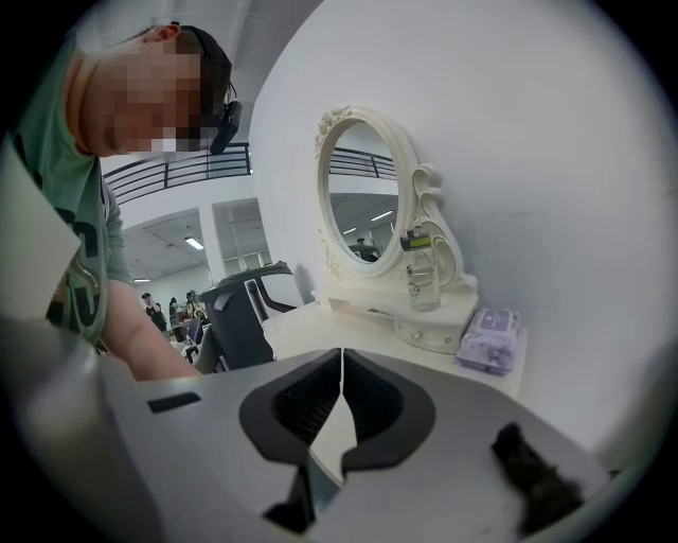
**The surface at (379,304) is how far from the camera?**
Around 0.438 meters.

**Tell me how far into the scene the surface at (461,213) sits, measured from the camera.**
Around 0.312 meters.

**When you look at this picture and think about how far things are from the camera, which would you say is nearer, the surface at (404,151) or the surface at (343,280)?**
The surface at (404,151).

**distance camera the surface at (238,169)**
Around 2.466 meters.

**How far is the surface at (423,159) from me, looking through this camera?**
Around 0.337 meters.

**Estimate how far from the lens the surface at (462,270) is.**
Around 0.337 meters.

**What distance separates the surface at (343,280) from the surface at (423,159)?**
Around 0.598 meters.

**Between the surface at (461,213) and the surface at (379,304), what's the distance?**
Around 0.314 meters.

